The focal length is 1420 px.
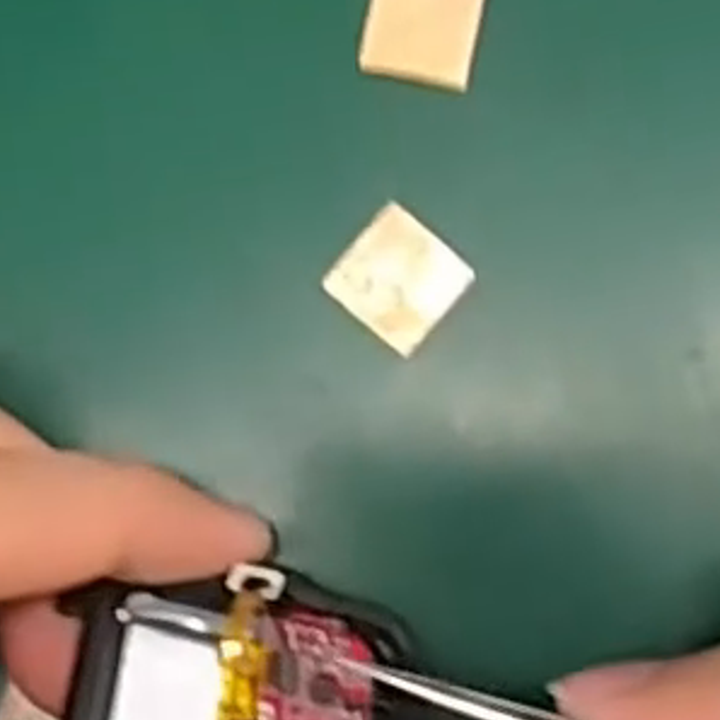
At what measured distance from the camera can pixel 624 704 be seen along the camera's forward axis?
0.528 ft

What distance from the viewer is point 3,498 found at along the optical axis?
0.151m

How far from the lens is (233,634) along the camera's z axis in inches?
7.03

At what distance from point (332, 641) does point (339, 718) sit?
0.034 feet

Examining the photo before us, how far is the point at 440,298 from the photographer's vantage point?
19.5 cm

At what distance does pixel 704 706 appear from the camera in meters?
0.154

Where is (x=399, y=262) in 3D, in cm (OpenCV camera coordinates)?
(0.5, -1.3, 19.5)

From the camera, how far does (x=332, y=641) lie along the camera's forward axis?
18.4 centimetres

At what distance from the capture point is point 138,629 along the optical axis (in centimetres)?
17.6

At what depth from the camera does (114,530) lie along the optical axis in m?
0.161

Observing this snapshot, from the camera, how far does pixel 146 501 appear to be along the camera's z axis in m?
0.165

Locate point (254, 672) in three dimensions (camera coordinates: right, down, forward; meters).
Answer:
(-0.013, 0.039, 0.178)

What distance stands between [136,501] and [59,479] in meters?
0.011

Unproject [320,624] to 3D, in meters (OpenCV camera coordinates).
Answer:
(-0.005, 0.034, 0.185)
